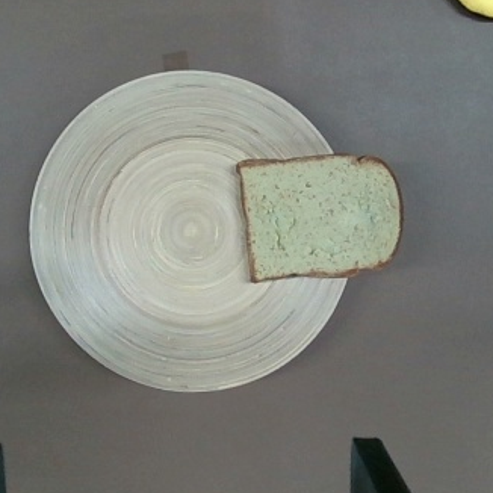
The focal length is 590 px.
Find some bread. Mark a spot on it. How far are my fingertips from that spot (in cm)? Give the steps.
Where the fingertips would meet: at (181, 452), depth ≈ 16.4 cm
Bread: at (322, 215), depth ≈ 52.5 cm
Forward = object depth - fingertip depth = 52.5 - 16.4 = 36.1 cm
Right of the fingertips ≈ 10.4 cm
Down from the fingertips ≈ -7.6 cm
Distance = √(forward² + right² + down²) = √(36.1² + 10.4² + (-7.6)²) = 38.3 cm
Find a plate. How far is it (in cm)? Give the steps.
Pixel: (138, 217)
Edge pixels: (167, 73), (200, 391)
Span in the image = √((200 - 167)² + (391 - 73)²) = 320 px
Real span ≈ 29.8 cm
Distance = focal length × real span / span in the image = 590 × 29.8 / 320 = 54.9 cm
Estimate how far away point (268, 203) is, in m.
0.541
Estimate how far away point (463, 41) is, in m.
0.557
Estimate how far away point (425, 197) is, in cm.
57.6
